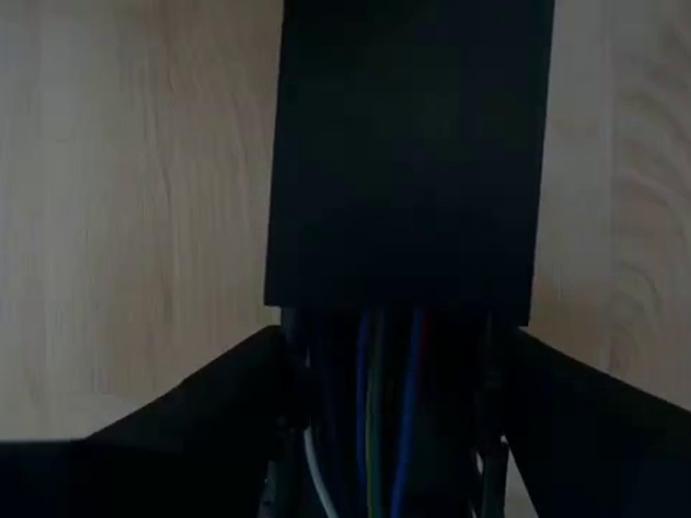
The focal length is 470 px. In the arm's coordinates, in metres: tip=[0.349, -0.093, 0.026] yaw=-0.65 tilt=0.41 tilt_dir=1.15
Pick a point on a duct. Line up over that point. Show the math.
Duct: at (294, 359)
Going straight down, the gripper lands at: (390, 344)
Offset right in the image ≈ -0.021 m
Offset up in the image ≈ -0.002 m
Image right, in the arm's axes = (cos(yaw), sin(yaw)) = (cos(-0.65), sin(-0.65)) = (0.796, -0.605)
Image up, in the arm's axes = (-sin(yaw), cos(yaw)) = (0.605, 0.796)
Move = offset right * image right + offset up * image up = -0.021 * (0.796, -0.605) + (-0.002) * (0.605, 0.796) = (-0.018, 0.011) m
Goal = tip + move = (0.349, -0.093) + (-0.018, 0.011) = (0.331, -0.082) m
Distance to move = sqrt((-0.018)^2 + 0.011^2) = 0.021 m
Already lined up (within 0.02 m)? 0.021 >= 0.02, so no
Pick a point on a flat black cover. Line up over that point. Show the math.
Flat black cover: at (409, 144)
Going straight down, the gripper lands at: (390, 344)
Offset right in the image ≈ 0.004 m
Offset up in the image ≈ 0.042 m
Image right, in the arm's axes = (cos(yaw), sin(yaw)) = (cos(-0.65), sin(-0.65)) = (0.796, -0.605)
Image up, in the arm's axes = (-sin(yaw), cos(yaw)) = (0.605, 0.796)
Move = offset right * image right + offset up * image up = 0.004 * (0.796, -0.605) + 0.042 * (0.605, 0.796) = (0.029, 0.031) m
Goal = tip + move = (0.349, -0.093) + (0.029, 0.031) = (0.378, -0.062) m
Distance to move = sqrt(0.029^2 + 0.031^2) = 0.042 m
Already lined up (within 0.02 m)? 0.042 >= 0.02, so no
